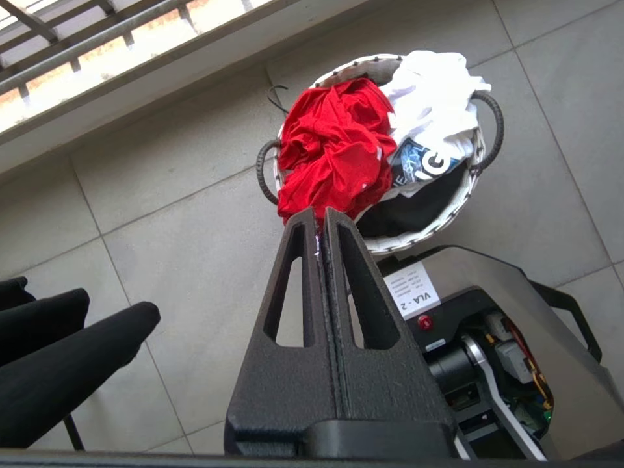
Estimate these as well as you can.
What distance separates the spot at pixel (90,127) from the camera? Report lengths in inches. ~43.5 in
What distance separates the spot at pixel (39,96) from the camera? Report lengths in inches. ~35.4 in
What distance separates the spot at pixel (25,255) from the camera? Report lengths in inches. ~47.8 in
